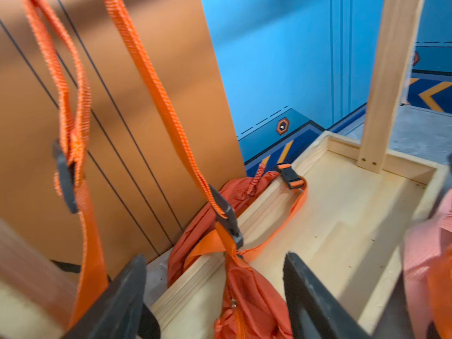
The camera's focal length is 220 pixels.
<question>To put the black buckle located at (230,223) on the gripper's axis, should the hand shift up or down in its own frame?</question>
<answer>down</answer>
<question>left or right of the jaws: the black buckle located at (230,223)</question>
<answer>right</answer>
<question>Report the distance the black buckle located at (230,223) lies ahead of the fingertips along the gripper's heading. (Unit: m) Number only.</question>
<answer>0.092</answer>
